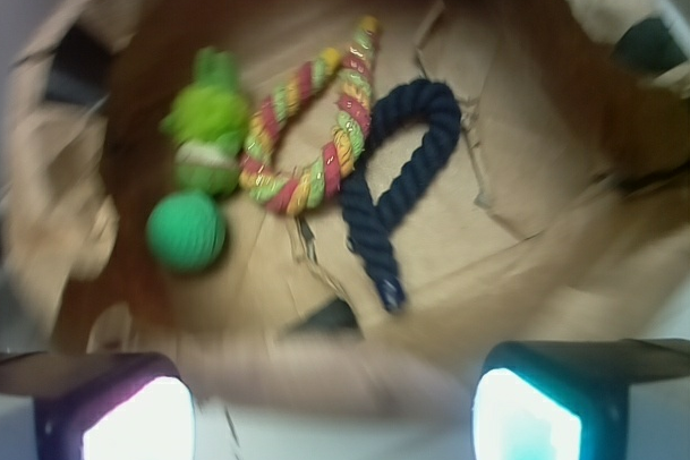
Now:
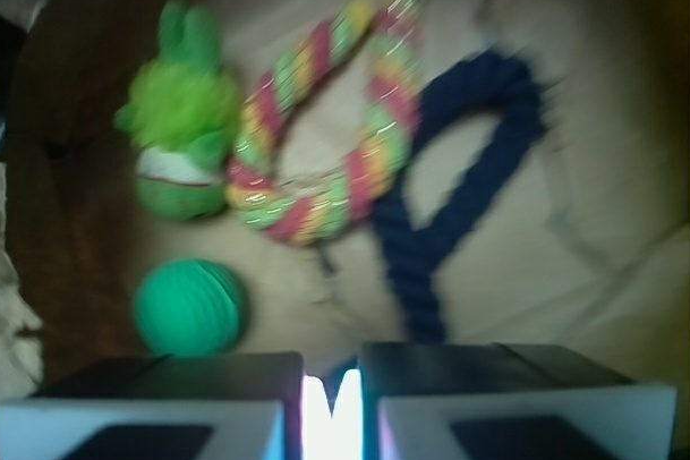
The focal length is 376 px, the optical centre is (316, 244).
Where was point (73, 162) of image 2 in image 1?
[123, 159]
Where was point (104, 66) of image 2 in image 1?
[155, 89]
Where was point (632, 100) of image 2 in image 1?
[530, 110]
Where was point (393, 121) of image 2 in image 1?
[354, 122]
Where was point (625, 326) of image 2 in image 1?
[537, 276]
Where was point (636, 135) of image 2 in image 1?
[534, 135]
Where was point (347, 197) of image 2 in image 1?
[322, 173]
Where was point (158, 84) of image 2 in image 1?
[194, 98]
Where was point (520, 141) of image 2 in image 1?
[446, 140]
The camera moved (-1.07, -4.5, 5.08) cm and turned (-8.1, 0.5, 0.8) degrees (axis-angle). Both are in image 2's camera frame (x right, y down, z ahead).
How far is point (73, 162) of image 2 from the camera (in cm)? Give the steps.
Match in image 1: (123, 159)
Lens distortion: too large to triangulate
Estimated depth ~ 16.6 cm
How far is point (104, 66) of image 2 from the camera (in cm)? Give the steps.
Match in image 1: (155, 89)
Lens distortion: too large to triangulate
Estimated depth ~ 14.4 cm
